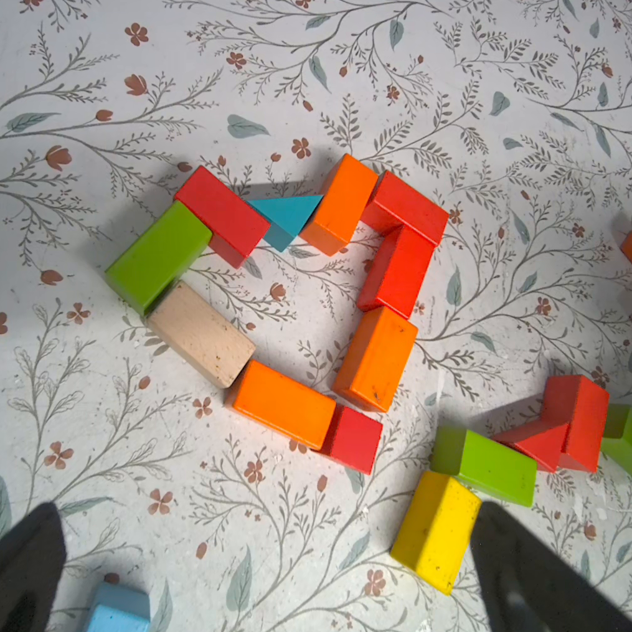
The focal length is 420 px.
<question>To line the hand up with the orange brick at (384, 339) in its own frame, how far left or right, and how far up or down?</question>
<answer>Right: 78 millimetres; down: 66 millimetres</answer>
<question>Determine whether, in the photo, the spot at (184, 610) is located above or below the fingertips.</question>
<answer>Below</answer>
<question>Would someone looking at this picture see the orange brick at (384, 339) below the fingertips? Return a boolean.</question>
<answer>False</answer>
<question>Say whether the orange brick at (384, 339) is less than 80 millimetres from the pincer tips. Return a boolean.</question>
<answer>False</answer>
